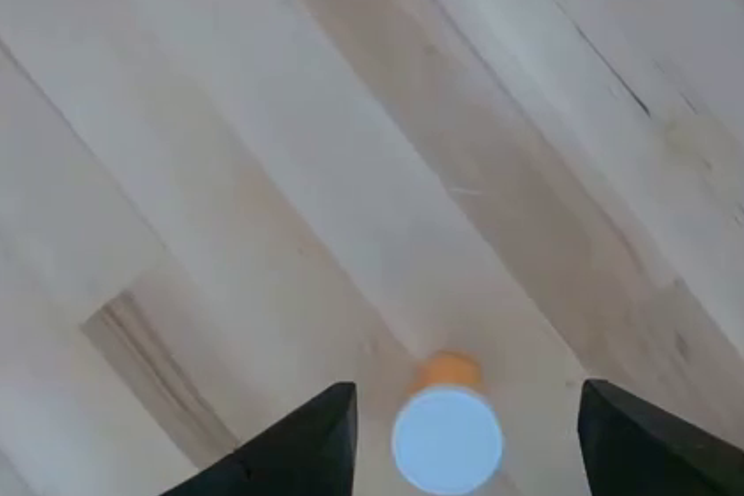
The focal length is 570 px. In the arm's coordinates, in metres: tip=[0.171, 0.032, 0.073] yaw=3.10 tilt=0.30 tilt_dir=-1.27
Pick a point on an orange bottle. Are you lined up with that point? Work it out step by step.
Orange bottle: pixel (446, 429)
Where the gripper would land: (474, 382)
Gap right in the image ≈ -0.006 m
Gap up in the image ≈ -0.012 m
Image right, in the arm's axes = (cos(yaw), sin(yaw)) = (cos(3.10), sin(3.10)) = (-0.999, 0.042)
Image up, in the arm's axes = (-sin(yaw), cos(yaw)) = (-0.042, -0.999)
Move = gap right × image right + gap up × image up = -0.006 × (-0.999, 0.042) + (-0.012) × (-0.042, -0.999) = (0.006, 0.012) m
Goal = tip + move = (0.171, 0.032) + (0.006, 0.012) = (0.177, 0.044) m
Distance to move = √(0.006² + 0.012²) = 0.013 m
Lined up (within 0.02 m)? 0.013 < 0.02, so yes
